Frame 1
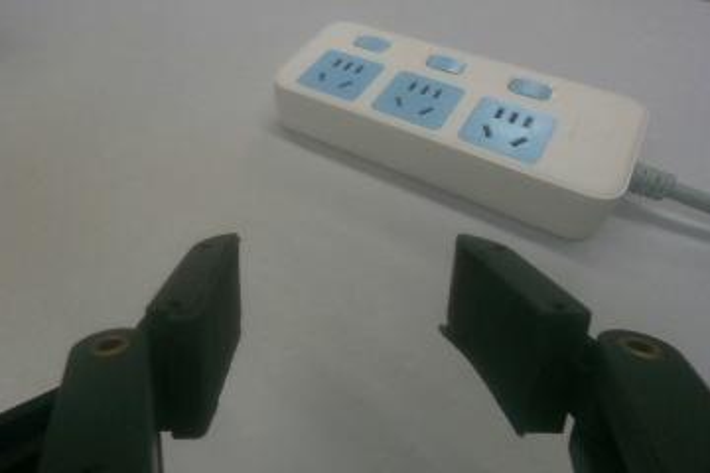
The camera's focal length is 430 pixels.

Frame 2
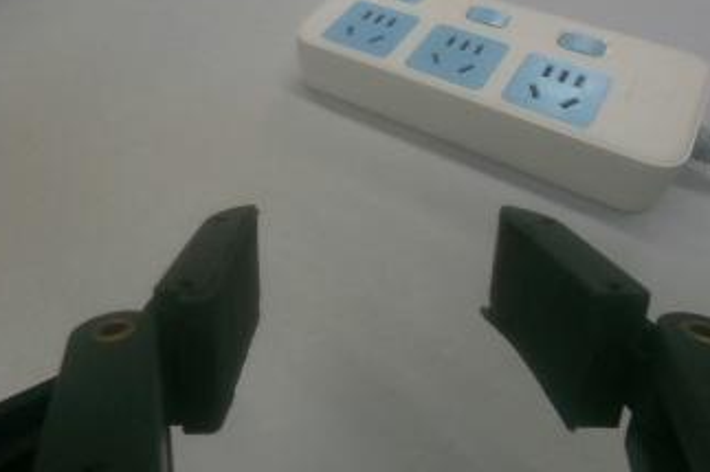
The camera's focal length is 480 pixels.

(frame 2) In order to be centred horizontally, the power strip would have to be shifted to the left.
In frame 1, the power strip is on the right.
